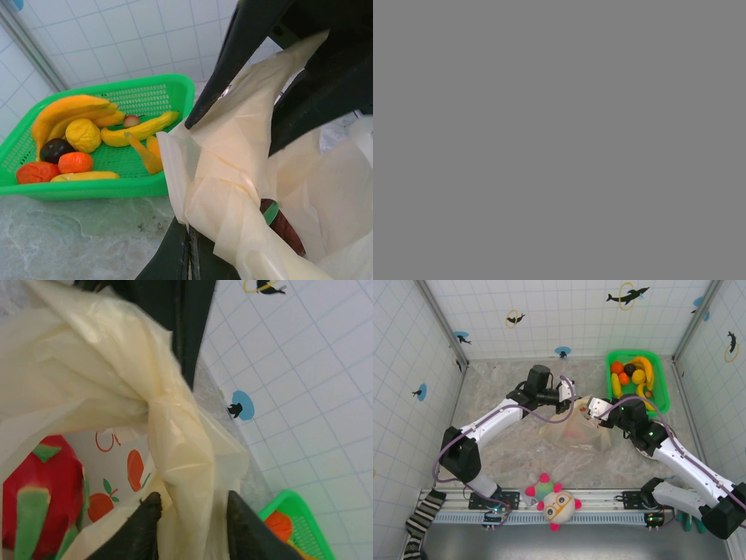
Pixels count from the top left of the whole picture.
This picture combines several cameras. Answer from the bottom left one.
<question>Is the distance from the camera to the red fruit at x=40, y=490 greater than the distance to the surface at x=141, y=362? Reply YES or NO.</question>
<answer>YES</answer>
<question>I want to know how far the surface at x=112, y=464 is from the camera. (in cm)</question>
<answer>Estimated at 35.2 cm.</answer>
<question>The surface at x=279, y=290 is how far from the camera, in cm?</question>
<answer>The depth is 53.6 cm.</answer>
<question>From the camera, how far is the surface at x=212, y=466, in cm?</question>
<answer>It's about 8.4 cm away.</answer>
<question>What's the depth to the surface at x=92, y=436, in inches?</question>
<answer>The depth is 13.8 in.</answer>
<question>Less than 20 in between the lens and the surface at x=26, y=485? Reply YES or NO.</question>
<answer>YES</answer>
